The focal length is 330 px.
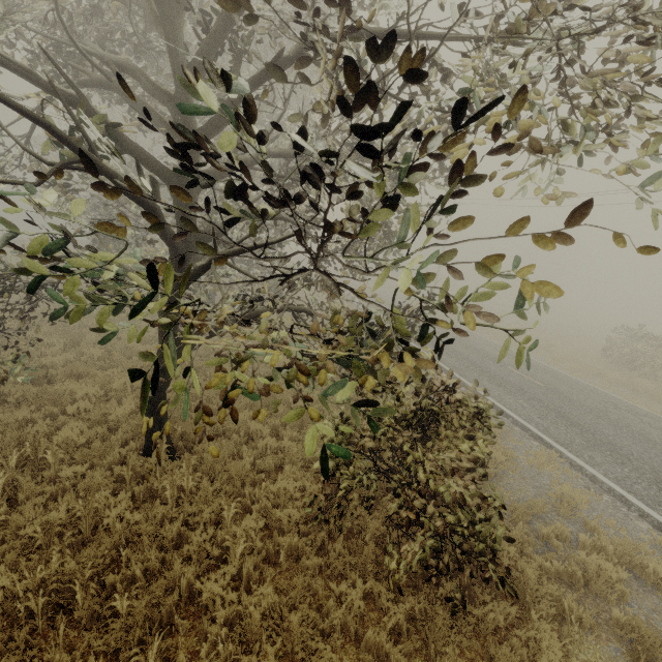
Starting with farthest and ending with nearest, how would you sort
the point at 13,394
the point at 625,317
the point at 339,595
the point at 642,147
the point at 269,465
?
the point at 625,317
the point at 13,394
the point at 269,465
the point at 339,595
the point at 642,147

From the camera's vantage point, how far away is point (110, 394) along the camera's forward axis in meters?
8.83

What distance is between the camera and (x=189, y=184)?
2.41 metres

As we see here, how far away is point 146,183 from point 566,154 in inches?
125

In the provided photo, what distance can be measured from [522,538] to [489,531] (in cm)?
256

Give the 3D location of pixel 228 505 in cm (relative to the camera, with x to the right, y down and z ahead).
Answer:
(-167, 283, 538)

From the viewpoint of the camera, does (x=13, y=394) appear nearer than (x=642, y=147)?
No

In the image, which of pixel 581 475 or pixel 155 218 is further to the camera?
pixel 581 475

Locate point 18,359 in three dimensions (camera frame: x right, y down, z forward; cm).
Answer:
(-698, 63, 739)

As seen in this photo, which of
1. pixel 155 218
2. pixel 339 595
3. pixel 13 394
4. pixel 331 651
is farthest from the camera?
pixel 13 394

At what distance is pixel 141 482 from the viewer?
6230mm

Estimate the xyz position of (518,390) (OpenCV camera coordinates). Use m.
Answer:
(7.61, 2.41, 13.41)

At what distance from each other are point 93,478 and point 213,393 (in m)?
3.57

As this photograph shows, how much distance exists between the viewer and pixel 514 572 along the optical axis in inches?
199

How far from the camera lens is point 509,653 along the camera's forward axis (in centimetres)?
415

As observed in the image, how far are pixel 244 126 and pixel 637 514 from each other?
1042 cm

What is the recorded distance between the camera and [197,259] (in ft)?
22.2

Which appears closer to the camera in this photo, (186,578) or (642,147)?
(642,147)

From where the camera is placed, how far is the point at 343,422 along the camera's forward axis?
514 centimetres

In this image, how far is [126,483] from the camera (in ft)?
19.6

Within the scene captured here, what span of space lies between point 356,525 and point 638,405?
49.3ft

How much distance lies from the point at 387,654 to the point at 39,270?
542 cm

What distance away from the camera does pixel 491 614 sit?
429cm
